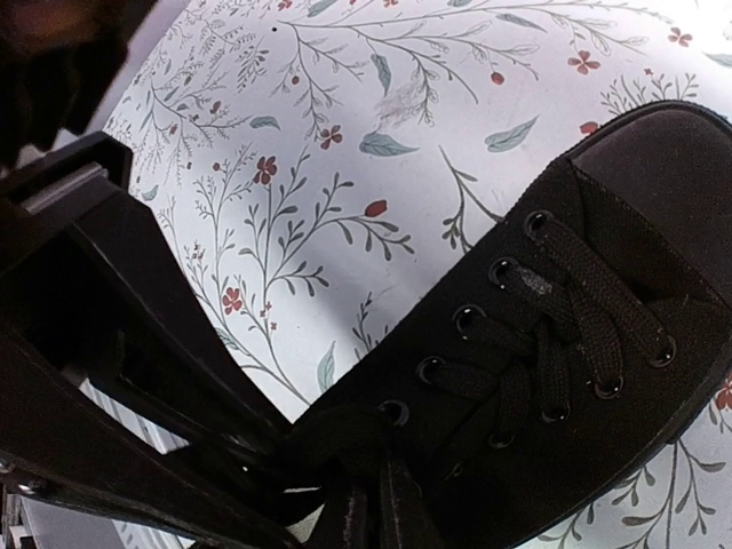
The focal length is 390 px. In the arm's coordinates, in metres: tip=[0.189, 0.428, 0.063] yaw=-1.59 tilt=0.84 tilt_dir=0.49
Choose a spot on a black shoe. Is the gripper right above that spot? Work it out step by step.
Black shoe: at (567, 349)
Spot straight below the gripper: (439, 440)
Offset right in the image ≈ 0.049 m
Offset up in the image ≈ 0.030 m
Image right, in the arm's axes = (cos(yaw), sin(yaw)) = (cos(-1.59), sin(-1.59)) = (-0.019, -1.000)
Image up, in the arm's axes = (-sin(yaw), cos(yaw)) = (1.000, -0.019)
Move = offset right * image right + offset up * image up = 0.049 * (-0.019, -1.000) + 0.030 * (1.000, -0.019) = (0.029, -0.050) m
Goal = tip + move = (0.189, 0.428) + (0.029, -0.050) = (0.218, 0.378) m
Length of the move = sqrt(0.029^2 + (-0.050)^2) = 0.058 m
Lined up (within 0.02 m)? 0.058 >= 0.02, so no
